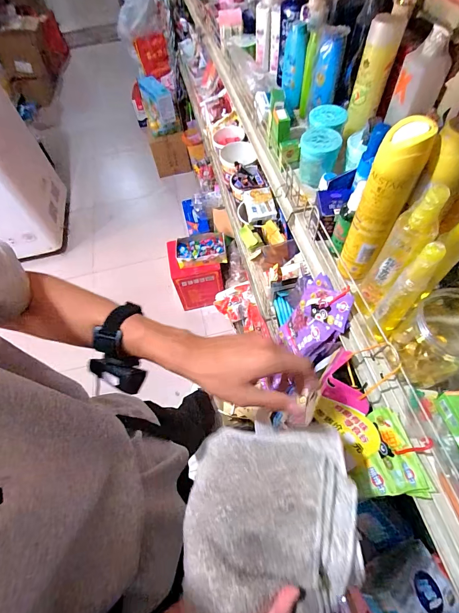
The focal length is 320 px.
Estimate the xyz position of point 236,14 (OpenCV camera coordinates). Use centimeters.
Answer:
(2.0, -81.6, 86.5)

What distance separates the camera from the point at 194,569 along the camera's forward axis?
31.3 cm

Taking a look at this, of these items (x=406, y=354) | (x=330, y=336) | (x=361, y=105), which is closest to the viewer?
(x=406, y=354)

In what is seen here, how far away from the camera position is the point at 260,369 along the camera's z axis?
13.27 inches

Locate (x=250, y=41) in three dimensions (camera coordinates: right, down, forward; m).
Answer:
(0.059, -0.758, 0.887)

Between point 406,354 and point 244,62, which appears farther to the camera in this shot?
point 244,62

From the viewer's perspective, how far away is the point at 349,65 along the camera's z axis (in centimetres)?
61.9

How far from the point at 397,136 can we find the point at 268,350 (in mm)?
265

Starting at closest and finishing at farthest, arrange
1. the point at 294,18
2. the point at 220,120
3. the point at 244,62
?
the point at 294,18, the point at 244,62, the point at 220,120

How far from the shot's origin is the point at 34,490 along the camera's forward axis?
264 millimetres

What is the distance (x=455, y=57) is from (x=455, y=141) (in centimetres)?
35.9

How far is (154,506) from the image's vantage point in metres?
0.427

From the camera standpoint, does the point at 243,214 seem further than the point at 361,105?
Yes

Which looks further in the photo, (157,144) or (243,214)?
(157,144)

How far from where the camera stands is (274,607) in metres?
0.303

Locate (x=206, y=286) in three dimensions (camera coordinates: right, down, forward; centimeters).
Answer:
(-11.5, -10.1, 155.0)

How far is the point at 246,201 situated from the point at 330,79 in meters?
0.438

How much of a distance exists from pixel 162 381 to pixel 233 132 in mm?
1140

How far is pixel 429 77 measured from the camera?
54.7 centimetres

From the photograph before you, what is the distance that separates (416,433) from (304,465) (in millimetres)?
157

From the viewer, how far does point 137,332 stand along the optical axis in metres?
0.363

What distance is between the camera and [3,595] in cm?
22.7

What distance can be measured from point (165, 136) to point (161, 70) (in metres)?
0.714
